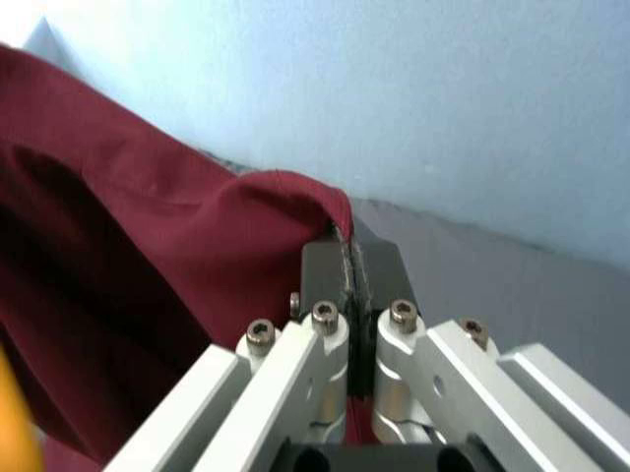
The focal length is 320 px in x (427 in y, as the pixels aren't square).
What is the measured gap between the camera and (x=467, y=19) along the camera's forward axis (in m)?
0.389

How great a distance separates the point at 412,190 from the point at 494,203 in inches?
5.10

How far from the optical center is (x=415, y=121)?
0.495 m

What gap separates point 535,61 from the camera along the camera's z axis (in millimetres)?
366

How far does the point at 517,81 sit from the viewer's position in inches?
15.18

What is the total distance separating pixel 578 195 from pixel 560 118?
0.268 feet

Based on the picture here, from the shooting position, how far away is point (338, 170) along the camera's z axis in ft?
2.135

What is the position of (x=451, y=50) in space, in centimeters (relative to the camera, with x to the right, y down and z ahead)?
(18.2, -18.4, 41.6)

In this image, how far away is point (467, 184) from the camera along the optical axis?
49.0 cm

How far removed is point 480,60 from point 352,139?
0.234 metres

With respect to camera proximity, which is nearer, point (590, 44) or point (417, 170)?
point (590, 44)

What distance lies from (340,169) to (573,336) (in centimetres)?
41.6

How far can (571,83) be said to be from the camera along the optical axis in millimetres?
353

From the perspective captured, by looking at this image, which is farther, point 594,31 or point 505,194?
point 505,194

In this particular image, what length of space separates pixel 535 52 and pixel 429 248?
0.259 m

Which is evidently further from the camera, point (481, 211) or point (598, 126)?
point (481, 211)

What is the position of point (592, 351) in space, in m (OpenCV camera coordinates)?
(0.342, 0.104, 0.387)

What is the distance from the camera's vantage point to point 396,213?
598mm

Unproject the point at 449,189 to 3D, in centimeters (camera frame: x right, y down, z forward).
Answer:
(22.1, -5.9, 51.4)

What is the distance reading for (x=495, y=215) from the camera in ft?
1.596

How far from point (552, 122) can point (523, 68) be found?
61 mm
